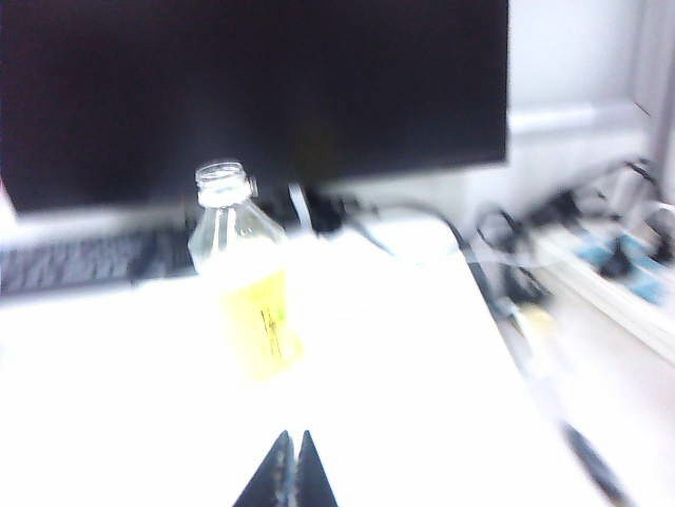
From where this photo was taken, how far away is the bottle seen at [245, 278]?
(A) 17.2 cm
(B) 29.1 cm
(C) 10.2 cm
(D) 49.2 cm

(B)

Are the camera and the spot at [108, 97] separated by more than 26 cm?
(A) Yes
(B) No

(A)

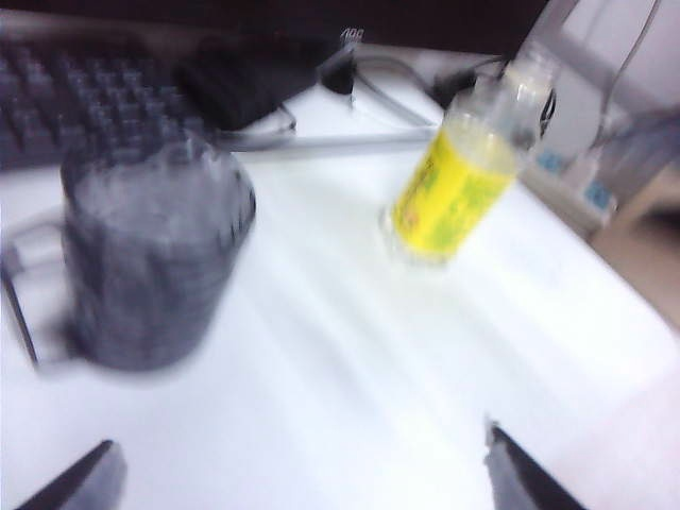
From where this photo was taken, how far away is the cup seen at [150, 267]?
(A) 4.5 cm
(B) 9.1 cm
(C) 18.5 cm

(C)

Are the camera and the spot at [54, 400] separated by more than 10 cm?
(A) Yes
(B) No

(A)

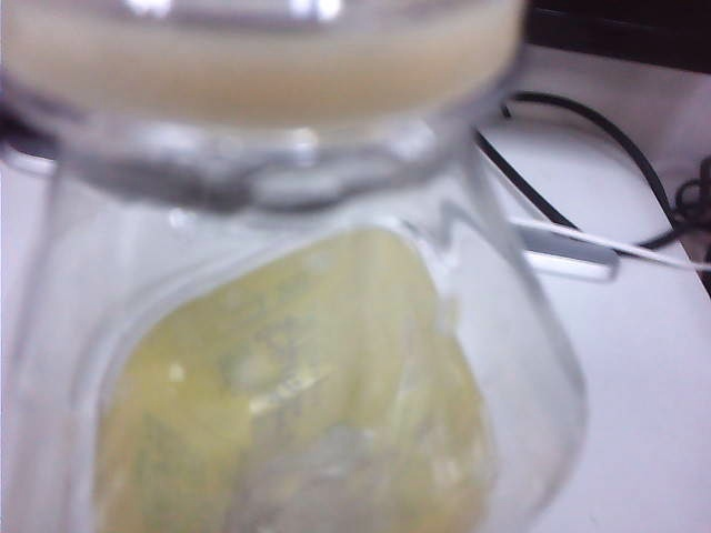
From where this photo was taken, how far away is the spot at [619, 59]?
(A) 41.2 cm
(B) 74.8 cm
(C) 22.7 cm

(C)

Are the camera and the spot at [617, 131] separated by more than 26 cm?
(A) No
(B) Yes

(B)

